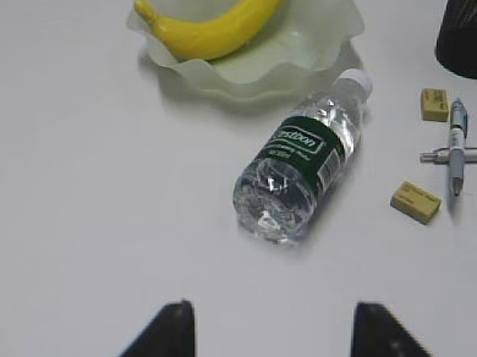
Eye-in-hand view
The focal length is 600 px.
The real-world width of the bottle @ <278, 191> is close to 0.057 m.
Looking through the camera, the banana @ <213, 38> is about 0.574 m away.
From the camera's viewpoint, the closer of the blue-capped pen @ <458, 133> and the bottle @ <278, 191> is the bottle.
